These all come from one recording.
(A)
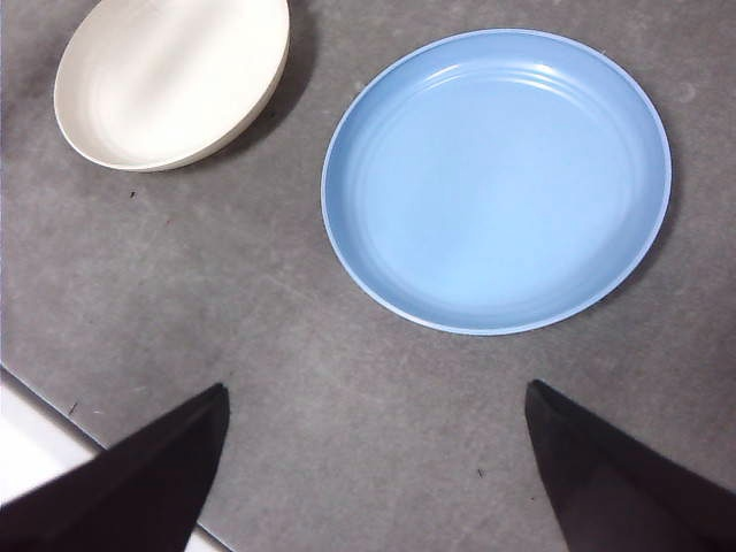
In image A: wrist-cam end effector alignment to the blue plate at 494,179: Right: 7.3cm, up: 1.0cm
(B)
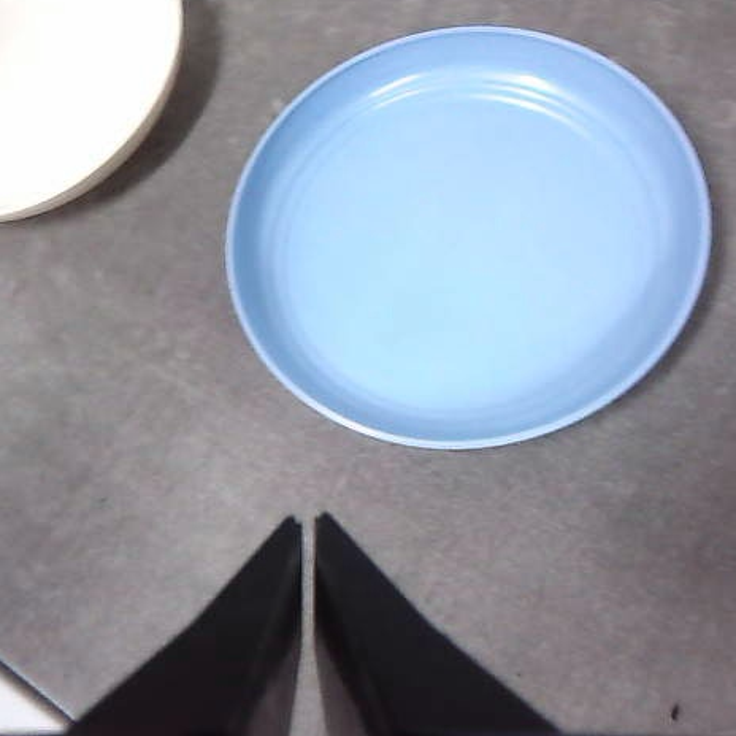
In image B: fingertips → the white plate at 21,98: 38.2cm
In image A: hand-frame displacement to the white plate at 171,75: Left: 16.4cm, up: 7.0cm, forward: 34.3cm
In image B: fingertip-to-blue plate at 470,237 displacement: Right: 7.5cm, up: 1.0cm, forward: 21.9cm
